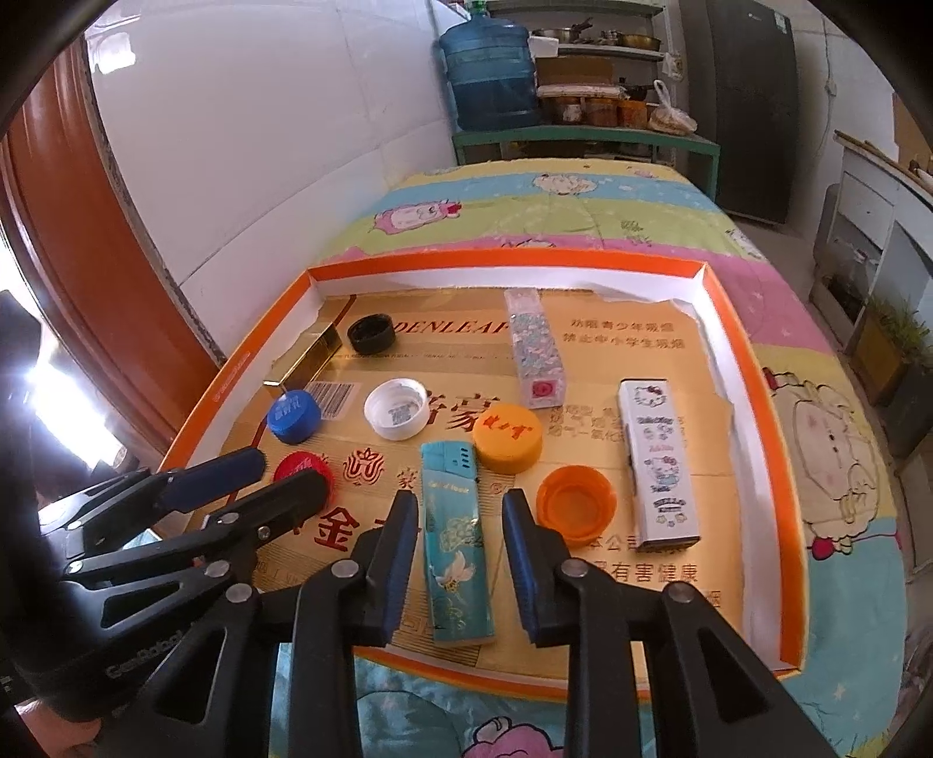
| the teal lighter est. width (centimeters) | 2 |
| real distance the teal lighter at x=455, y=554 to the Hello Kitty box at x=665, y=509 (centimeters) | 8 |
